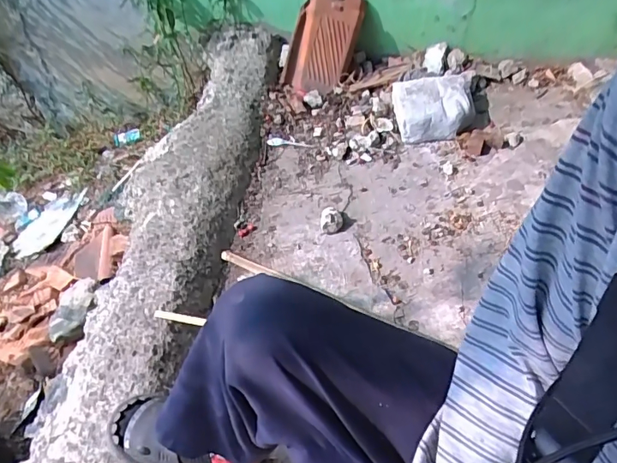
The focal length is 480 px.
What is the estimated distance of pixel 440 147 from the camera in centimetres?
143.5

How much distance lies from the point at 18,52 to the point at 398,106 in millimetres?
1991

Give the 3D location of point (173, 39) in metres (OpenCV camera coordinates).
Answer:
(-0.557, -0.795, 1.971)

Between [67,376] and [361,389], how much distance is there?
84.2 cm

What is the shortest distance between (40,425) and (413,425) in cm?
90.1

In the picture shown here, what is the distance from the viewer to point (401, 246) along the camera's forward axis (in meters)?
1.22

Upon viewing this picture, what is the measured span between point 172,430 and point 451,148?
1116 mm

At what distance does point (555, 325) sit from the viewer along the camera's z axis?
37.7 centimetres

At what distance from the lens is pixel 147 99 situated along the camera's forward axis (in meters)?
2.27

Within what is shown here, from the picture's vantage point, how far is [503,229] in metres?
1.20

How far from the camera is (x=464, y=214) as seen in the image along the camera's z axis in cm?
125.3

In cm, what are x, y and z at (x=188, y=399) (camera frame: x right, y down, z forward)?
(-15.6, 21.8, 62.0)

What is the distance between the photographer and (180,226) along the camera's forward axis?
1.21 m

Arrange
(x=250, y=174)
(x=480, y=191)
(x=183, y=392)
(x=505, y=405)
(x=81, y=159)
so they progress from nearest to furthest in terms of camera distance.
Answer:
(x=505, y=405), (x=183, y=392), (x=480, y=191), (x=250, y=174), (x=81, y=159)

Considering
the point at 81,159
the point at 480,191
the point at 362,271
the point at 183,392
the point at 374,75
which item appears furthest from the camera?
the point at 81,159

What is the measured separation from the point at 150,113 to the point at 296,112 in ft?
3.29

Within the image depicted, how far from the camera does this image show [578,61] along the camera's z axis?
1.59 metres

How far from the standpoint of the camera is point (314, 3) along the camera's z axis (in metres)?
1.39

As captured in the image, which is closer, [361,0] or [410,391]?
[410,391]

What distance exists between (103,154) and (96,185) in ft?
0.56

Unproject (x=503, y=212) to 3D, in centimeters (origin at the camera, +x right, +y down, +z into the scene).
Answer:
(50.6, -5.0, 123.9)

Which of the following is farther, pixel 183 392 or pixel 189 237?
pixel 189 237

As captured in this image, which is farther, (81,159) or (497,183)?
(81,159)
